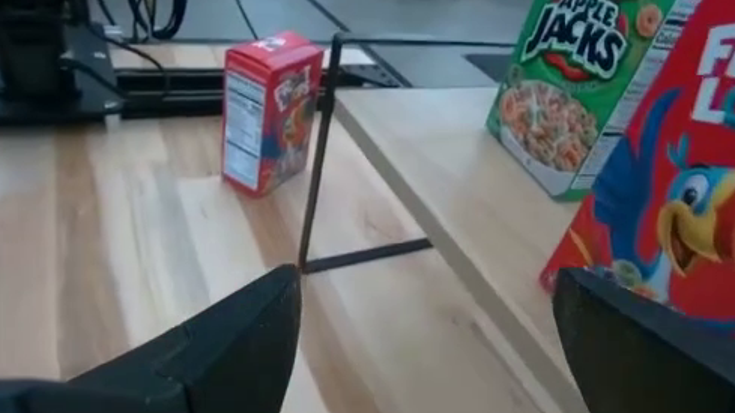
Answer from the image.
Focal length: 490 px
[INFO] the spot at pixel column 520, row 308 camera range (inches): 6.9
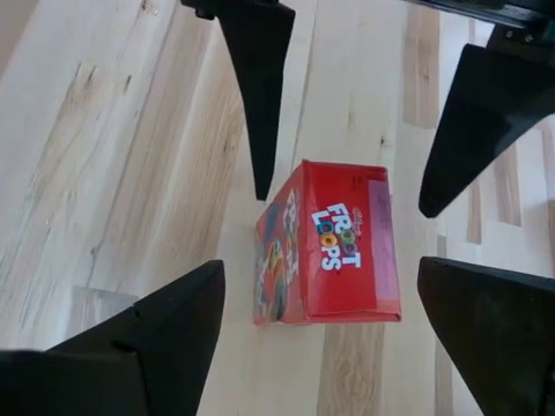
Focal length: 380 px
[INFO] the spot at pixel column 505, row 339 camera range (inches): 2.7
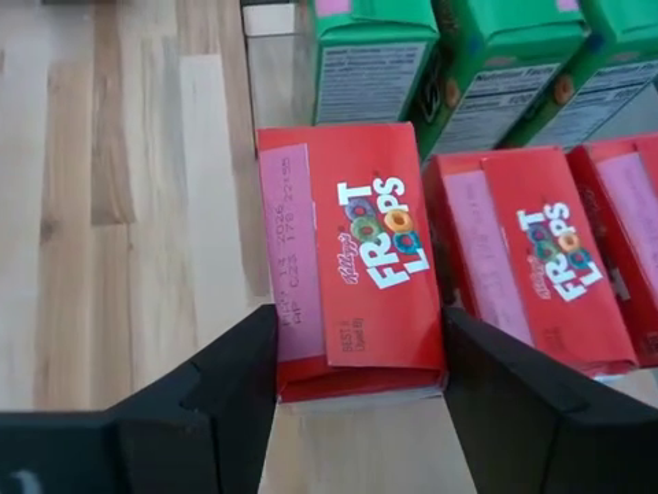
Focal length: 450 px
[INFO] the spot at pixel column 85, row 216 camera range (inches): 15.7
